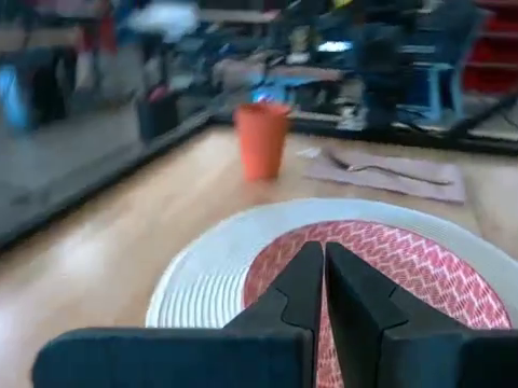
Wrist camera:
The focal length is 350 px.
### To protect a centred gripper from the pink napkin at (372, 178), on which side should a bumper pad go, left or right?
right

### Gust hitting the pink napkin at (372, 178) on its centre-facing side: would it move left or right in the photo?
right

